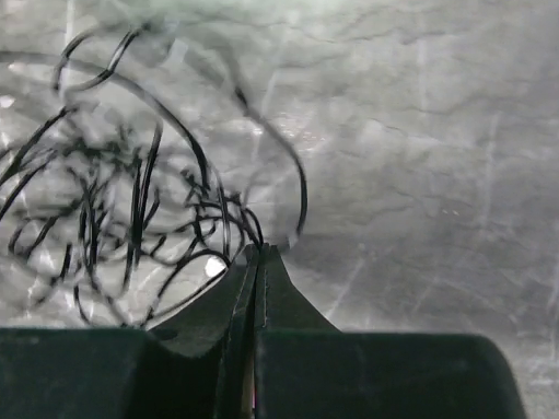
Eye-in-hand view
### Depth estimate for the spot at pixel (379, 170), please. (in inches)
around 5.3in

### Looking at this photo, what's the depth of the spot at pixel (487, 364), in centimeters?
around 3.3cm

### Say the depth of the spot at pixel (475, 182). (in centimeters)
around 12.8cm

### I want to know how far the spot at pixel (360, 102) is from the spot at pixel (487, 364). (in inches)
around 4.1in

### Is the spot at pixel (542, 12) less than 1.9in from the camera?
no

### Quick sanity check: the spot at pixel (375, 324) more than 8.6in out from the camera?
no

